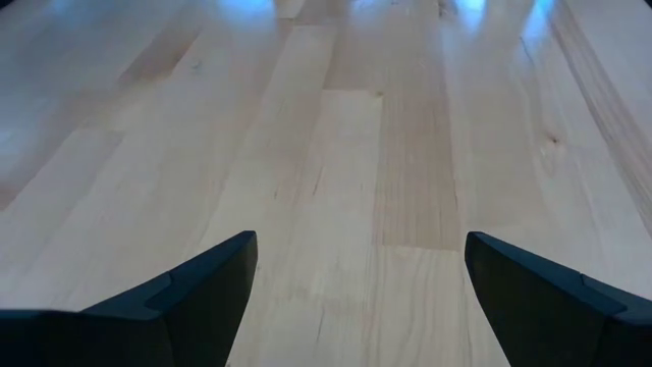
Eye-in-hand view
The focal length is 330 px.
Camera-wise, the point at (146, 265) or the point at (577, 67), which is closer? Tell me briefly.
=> The point at (146, 265) is closer.
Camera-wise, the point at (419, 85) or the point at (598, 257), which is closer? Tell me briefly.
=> The point at (598, 257) is closer.
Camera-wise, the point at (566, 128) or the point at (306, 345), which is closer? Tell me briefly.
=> The point at (306, 345) is closer.
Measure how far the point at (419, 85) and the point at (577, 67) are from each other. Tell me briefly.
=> Best guess: 12.3 cm.
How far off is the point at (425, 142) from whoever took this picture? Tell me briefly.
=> I'd say 21.7 cm.
